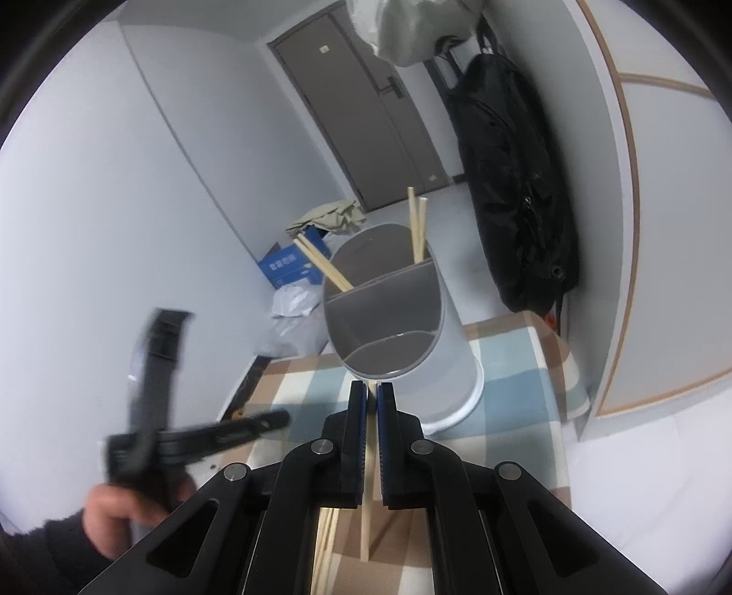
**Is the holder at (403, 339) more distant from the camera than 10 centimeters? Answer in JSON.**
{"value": true}

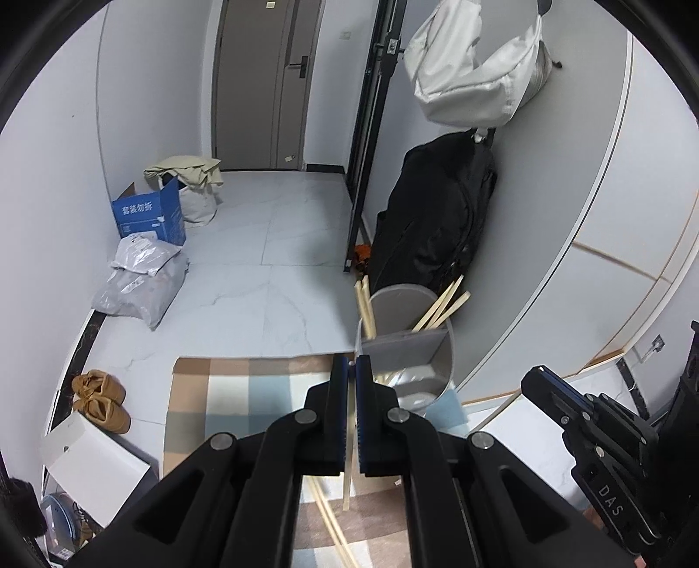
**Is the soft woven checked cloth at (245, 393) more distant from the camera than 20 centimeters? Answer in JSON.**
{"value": true}

